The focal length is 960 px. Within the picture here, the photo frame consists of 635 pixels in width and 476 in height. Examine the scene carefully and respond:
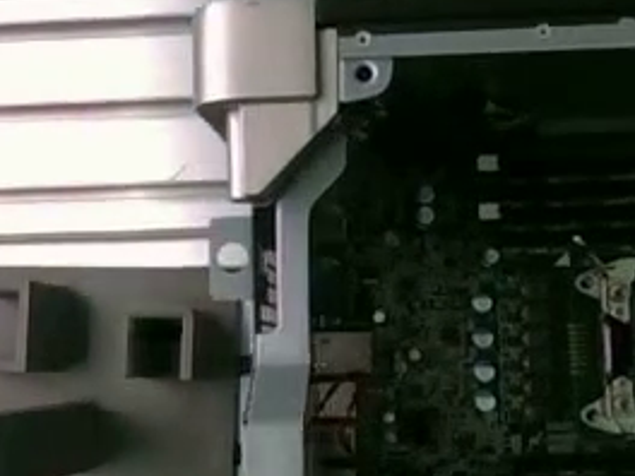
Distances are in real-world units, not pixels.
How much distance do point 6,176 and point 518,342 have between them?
248mm

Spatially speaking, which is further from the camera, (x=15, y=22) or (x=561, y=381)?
(x=15, y=22)

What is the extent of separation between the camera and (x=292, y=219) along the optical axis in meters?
0.28

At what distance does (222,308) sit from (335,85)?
184 millimetres

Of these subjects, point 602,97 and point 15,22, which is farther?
point 15,22

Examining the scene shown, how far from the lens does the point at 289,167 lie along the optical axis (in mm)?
271

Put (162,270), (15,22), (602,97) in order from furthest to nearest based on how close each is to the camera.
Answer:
1. (15,22)
2. (162,270)
3. (602,97)

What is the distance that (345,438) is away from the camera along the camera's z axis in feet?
1.27

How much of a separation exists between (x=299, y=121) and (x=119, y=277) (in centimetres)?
19.4

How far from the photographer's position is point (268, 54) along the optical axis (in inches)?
10.59

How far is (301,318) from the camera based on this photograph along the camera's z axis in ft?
0.90

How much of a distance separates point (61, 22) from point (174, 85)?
63 mm

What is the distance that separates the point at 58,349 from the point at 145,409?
46 millimetres

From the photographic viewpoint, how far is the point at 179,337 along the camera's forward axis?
417 millimetres

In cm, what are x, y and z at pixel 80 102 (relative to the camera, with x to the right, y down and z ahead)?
(-11.0, -6.3, 45.5)

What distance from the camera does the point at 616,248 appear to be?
399mm

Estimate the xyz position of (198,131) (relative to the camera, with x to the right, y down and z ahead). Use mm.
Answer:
(-54, -49, 447)

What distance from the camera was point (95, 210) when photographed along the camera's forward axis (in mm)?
448

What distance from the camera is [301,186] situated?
0.917ft

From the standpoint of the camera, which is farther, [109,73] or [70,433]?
[109,73]

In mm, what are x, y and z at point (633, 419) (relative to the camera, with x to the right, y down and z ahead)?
(132, 76, 389)

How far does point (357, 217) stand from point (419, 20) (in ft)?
0.52

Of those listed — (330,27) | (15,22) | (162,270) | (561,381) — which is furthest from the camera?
(15,22)
